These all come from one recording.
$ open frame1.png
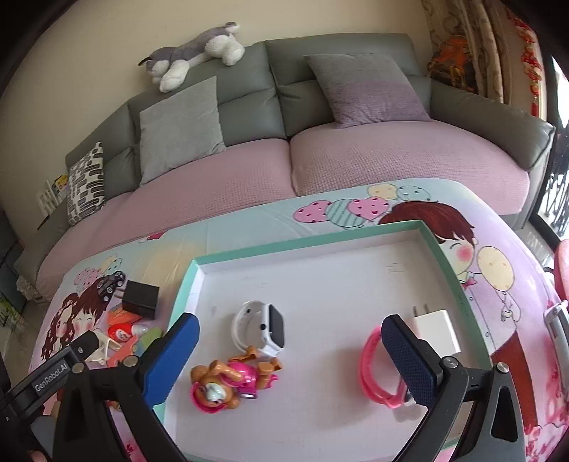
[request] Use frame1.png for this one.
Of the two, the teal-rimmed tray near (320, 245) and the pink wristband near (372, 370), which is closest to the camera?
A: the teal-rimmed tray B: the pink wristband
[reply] B
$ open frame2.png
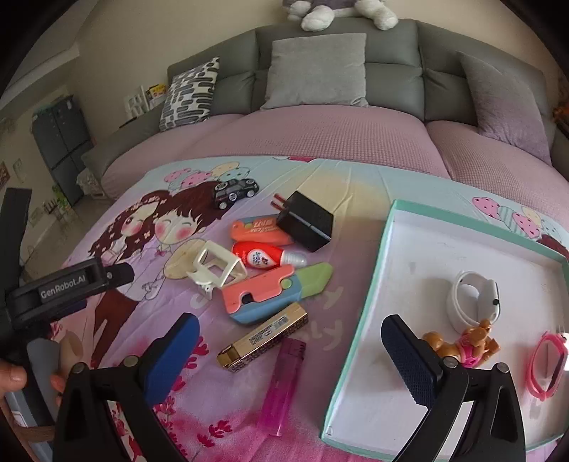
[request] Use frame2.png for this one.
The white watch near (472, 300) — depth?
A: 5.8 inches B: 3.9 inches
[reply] A
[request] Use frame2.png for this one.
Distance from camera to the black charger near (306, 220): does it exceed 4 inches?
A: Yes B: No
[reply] A
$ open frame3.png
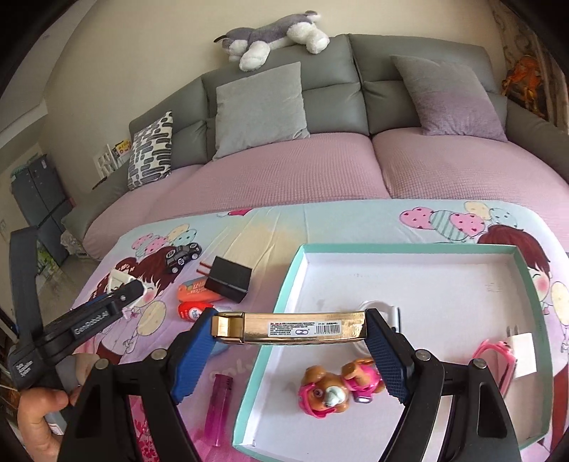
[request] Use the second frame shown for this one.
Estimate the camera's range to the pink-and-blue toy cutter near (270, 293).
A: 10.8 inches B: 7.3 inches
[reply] B
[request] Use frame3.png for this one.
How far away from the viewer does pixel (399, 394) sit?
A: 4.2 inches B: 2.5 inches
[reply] B
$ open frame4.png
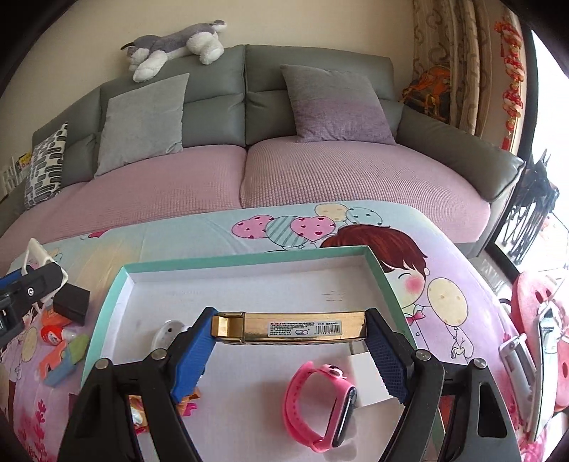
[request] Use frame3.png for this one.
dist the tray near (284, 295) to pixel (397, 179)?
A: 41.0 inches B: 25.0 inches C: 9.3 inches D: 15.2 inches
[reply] D
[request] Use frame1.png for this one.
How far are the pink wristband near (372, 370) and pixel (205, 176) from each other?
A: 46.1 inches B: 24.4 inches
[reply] B
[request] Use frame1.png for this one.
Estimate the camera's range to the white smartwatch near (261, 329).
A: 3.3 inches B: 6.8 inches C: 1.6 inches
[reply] B
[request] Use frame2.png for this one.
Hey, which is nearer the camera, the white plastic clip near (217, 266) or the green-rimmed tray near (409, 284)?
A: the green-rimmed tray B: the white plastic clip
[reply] A
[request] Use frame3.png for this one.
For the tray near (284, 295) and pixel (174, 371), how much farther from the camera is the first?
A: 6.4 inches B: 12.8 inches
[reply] A
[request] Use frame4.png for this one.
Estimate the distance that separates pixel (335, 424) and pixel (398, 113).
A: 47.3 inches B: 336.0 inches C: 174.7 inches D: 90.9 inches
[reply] A
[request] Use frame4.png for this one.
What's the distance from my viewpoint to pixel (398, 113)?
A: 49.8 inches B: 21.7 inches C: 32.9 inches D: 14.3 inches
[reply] C
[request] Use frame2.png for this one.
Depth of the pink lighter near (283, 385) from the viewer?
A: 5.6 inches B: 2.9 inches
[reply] A
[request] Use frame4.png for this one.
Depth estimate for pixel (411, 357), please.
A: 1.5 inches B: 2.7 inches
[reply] B
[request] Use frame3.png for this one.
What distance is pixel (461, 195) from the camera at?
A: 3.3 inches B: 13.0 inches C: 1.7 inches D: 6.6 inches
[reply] B
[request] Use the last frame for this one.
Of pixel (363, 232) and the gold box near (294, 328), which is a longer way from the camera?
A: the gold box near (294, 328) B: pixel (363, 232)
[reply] B
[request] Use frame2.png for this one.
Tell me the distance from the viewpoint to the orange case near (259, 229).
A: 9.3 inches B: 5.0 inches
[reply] A
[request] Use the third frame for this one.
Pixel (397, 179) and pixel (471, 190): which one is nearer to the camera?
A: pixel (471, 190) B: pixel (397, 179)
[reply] A
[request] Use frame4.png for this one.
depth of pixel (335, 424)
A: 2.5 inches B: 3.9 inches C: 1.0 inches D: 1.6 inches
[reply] B
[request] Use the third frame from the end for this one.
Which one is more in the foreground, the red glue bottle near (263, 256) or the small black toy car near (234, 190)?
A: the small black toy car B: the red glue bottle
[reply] B
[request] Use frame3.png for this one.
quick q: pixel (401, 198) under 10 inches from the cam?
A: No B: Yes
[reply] A
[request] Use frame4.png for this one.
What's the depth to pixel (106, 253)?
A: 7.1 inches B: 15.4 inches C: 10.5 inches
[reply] C
